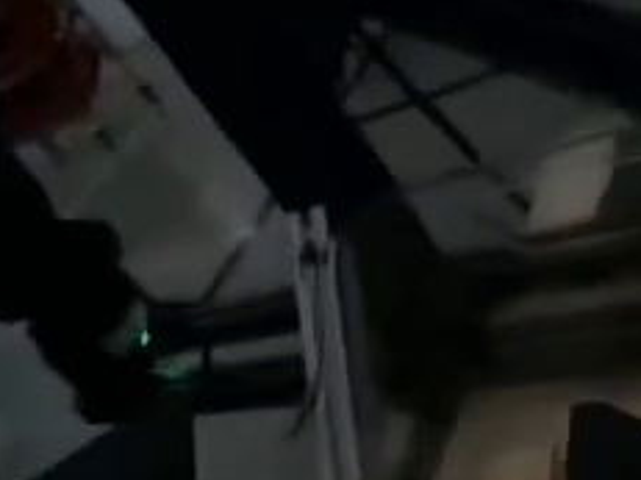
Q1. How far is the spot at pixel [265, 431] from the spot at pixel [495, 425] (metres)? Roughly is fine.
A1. 0.14 meters

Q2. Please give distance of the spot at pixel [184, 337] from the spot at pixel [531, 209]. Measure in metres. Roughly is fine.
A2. 0.22 meters

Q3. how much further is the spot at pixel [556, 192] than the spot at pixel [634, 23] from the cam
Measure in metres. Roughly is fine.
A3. 0.16 meters

